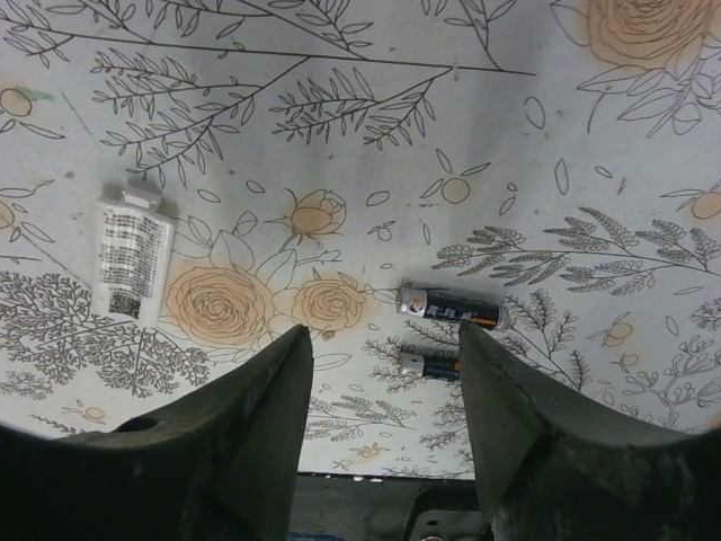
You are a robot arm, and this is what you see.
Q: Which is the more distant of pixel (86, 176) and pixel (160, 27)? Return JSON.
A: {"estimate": "pixel (86, 176)"}
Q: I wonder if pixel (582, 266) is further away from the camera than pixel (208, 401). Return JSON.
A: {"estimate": true}
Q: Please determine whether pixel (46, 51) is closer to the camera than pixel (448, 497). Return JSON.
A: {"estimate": true}
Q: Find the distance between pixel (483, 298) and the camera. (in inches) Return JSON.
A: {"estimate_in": 7.3}
